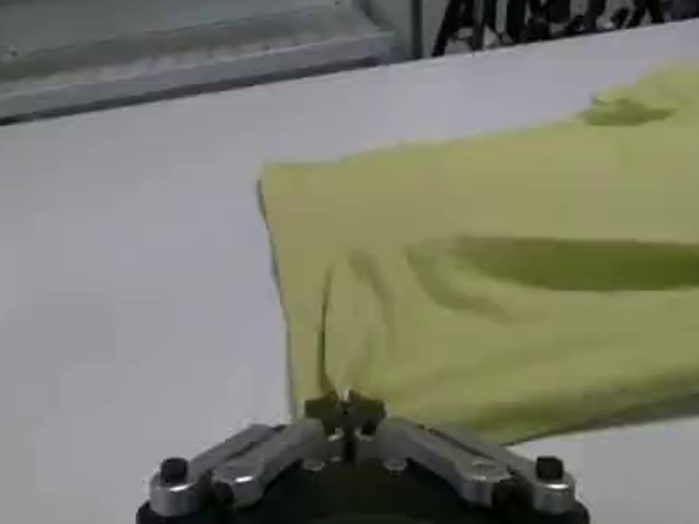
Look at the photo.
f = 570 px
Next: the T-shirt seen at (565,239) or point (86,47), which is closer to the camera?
Looks like the T-shirt seen at (565,239).
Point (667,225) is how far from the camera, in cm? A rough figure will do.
32 cm from the camera.
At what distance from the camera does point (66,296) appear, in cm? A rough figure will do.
It's 32 cm away.
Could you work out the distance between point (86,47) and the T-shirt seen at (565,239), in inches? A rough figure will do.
Straight line: 52 in.
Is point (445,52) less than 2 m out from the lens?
yes
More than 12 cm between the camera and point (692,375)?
yes
